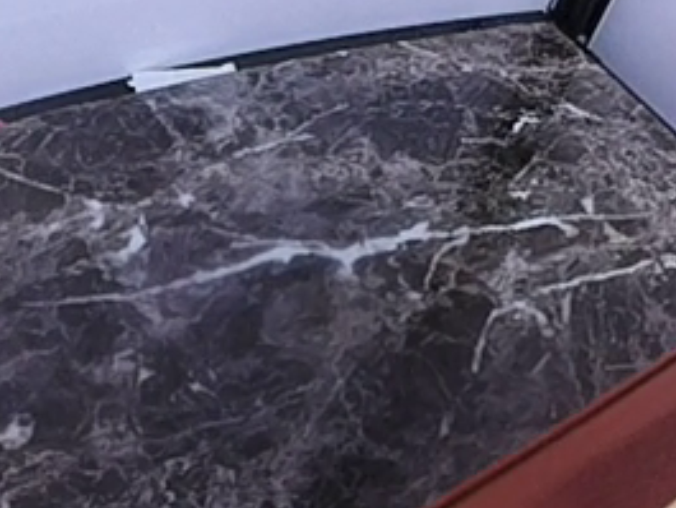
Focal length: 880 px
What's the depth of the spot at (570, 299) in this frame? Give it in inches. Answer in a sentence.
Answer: The spot at (570, 299) appears at a camera distance of 16.5 inches.
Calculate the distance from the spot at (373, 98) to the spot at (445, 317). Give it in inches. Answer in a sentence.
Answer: The spot at (445, 317) lies at a distance from the spot at (373, 98) of about 6.3 inches.
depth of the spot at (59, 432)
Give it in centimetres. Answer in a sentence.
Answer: The range from the camera to the spot at (59, 432) is 31.2 centimetres.
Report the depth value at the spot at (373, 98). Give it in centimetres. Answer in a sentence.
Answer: The camera is separated from the spot at (373, 98) by 50.0 centimetres.
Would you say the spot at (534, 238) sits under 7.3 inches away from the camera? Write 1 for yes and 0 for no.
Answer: 0
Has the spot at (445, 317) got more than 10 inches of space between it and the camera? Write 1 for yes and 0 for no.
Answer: 1
